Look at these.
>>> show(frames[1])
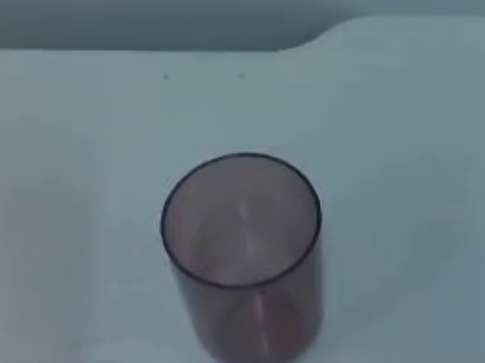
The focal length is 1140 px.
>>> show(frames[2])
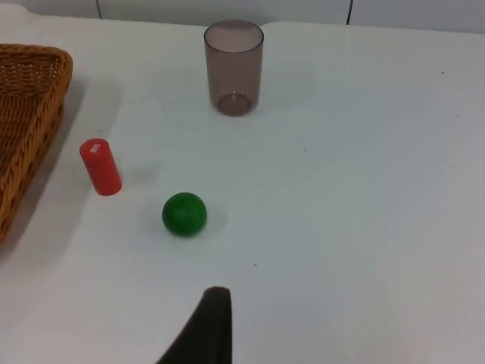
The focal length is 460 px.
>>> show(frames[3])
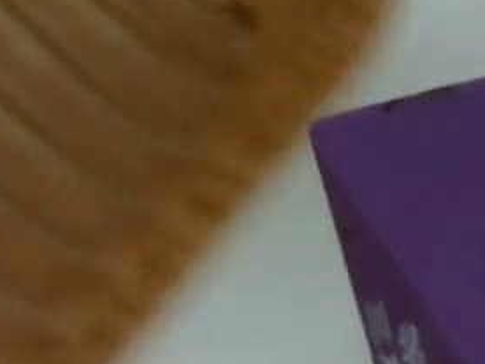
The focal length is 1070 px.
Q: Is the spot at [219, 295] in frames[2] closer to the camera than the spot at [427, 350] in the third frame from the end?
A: Yes.
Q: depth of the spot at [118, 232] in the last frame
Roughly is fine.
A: 47 centimeters.
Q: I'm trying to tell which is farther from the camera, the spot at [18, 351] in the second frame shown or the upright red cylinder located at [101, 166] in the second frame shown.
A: The upright red cylinder located at [101, 166] in the second frame shown.
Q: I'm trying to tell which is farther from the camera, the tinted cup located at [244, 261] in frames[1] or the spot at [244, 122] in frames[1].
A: The spot at [244, 122] in frames[1].
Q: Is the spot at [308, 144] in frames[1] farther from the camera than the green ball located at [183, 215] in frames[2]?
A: Yes.
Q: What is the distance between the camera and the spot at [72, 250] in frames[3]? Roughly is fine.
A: 46 centimeters.
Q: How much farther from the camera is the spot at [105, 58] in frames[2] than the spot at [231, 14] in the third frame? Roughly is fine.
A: 17 centimeters.
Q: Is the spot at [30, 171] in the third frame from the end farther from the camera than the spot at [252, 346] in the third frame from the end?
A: Yes.
